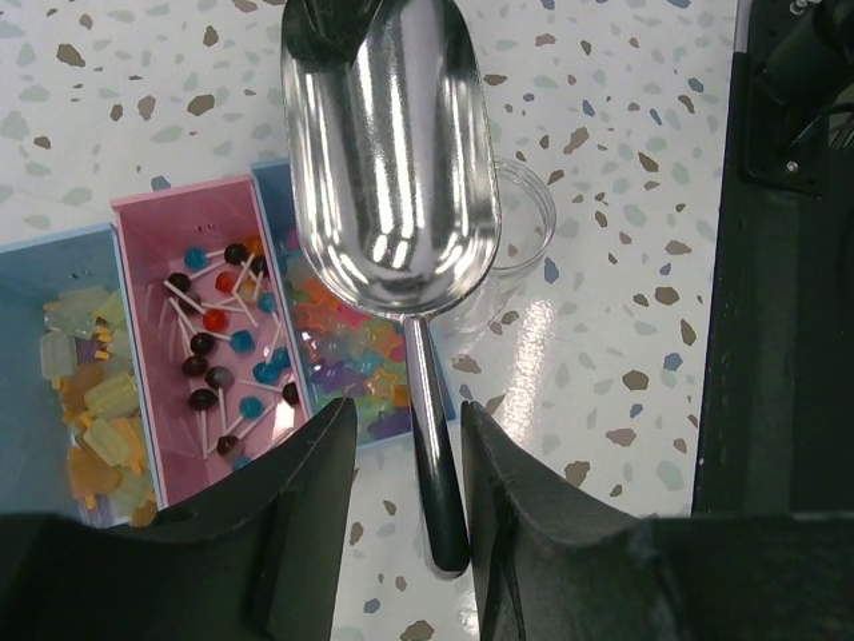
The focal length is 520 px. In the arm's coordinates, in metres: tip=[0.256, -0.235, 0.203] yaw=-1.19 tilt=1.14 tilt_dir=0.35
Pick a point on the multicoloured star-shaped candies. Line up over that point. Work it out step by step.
Multicoloured star-shaped candies: pixel (340, 354)
Where the gripper would land: (406, 410)
Error right in the picture ≈ -0.039 m
Error up in the picture ≈ 0.060 m
Picture right, in the arm's axes = (cos(yaw), sin(yaw)) = (cos(-1.19), sin(-1.19)) = (0.372, -0.928)
Picture up, in the arm's axes = (-sin(yaw), cos(yaw)) = (0.928, 0.372)
Move = error right × picture right + error up × picture up = -0.039 × (0.372, -0.928) + 0.060 × (0.928, 0.372) = (0.041, 0.059) m
Goal = tip + move = (0.256, -0.235) + (0.041, 0.059) = (0.297, -0.176) m
Length of the move = √(0.041² + 0.059²) = 0.072 m
Already lined up (within 0.02 m)? 0.072 ≥ 0.02, so no
